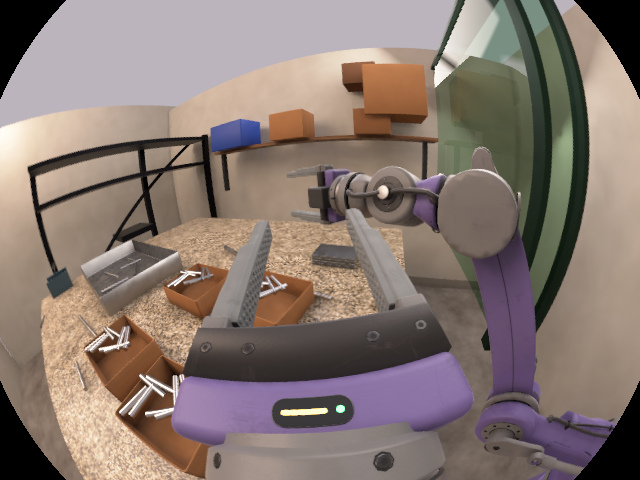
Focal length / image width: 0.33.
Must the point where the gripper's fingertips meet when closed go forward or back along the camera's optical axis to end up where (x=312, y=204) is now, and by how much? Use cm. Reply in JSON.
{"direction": "forward", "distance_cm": 15.3}

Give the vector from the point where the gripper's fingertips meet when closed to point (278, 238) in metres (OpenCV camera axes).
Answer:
(-0.281, 0.002, 1.286)

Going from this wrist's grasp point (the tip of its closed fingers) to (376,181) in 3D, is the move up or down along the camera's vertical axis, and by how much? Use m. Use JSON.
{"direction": "up", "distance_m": 0.056}

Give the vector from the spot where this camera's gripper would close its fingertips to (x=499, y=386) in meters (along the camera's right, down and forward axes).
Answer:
(0.270, 0.226, 0.004)

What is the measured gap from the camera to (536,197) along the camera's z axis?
33.9cm

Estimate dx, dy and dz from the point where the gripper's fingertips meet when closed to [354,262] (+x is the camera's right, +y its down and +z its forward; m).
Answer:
(0.175, 0.121, 0.829)

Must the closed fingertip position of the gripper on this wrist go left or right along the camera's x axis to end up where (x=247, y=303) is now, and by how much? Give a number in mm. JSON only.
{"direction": "left", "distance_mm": 24}

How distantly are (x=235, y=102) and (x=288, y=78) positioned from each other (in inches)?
30.33

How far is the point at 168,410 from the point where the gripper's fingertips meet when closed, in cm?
49.1

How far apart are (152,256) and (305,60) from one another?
2.368m

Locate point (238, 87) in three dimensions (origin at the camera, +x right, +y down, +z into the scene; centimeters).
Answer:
(-102.0, -191.0, 201.6)

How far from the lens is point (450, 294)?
1.999 meters

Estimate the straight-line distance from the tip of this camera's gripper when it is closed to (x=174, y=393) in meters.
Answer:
0.490

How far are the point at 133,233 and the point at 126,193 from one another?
48.09 inches

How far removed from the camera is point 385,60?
1.467 meters

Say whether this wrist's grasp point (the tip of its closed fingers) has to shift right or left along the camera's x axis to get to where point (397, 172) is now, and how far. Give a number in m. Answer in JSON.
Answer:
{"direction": "right", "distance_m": 0.095}

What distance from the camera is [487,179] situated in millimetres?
131

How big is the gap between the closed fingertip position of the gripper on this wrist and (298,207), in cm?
224.4

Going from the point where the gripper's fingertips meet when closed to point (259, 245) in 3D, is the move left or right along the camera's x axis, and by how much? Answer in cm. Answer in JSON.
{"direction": "left", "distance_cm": 2.9}

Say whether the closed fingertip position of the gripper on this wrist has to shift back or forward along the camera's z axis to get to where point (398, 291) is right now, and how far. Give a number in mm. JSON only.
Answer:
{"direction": "back", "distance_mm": 86}
